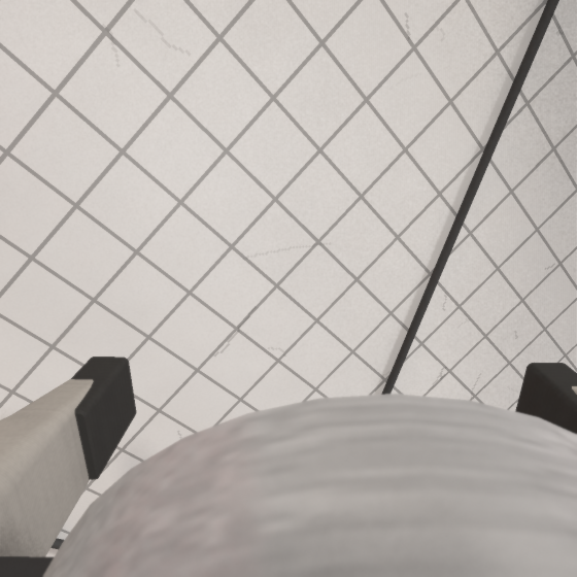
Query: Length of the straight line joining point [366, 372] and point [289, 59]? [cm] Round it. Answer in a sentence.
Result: The distance is about 11 centimetres.
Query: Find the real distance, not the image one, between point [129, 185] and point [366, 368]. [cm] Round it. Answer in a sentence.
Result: The distance is about 11 centimetres.
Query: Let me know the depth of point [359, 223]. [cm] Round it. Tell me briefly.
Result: Somewhere near 13 centimetres.
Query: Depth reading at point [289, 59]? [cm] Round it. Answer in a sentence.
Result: Its depth is about 11 centimetres.
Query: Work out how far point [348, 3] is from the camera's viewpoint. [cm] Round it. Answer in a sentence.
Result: It's 11 centimetres away.
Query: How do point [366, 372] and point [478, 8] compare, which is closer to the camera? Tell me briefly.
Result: Point [478, 8], by the look of it.
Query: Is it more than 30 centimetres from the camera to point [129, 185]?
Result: nope
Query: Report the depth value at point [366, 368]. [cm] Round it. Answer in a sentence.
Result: The depth is 15 centimetres.
